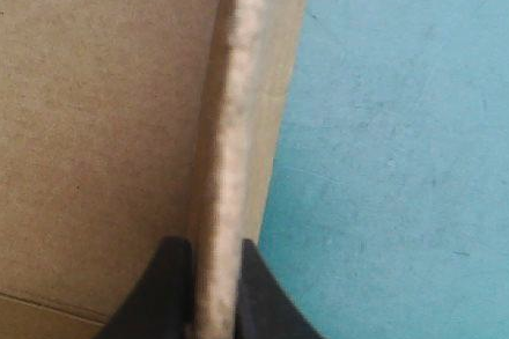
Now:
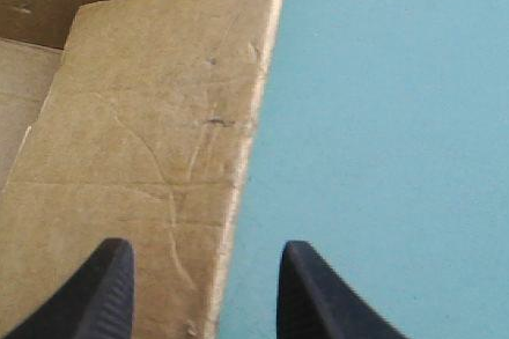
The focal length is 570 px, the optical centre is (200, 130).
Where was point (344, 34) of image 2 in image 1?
out of view
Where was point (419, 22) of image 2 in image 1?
out of view
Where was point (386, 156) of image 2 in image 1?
out of view
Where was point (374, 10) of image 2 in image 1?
out of view
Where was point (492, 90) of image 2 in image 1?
out of view
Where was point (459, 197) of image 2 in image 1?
out of view
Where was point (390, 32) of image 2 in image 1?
out of view
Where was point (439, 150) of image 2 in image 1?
out of view
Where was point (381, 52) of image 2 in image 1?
out of view
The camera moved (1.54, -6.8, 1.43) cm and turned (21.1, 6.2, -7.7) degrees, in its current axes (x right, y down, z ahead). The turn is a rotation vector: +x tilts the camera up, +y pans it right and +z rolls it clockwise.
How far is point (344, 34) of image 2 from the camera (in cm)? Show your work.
In image 1: out of view, so can't triangulate
Depth by eye ≈ 31.2 cm
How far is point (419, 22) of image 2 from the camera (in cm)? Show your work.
In image 1: out of view, so can't triangulate
Depth by eye ≈ 31.6 cm
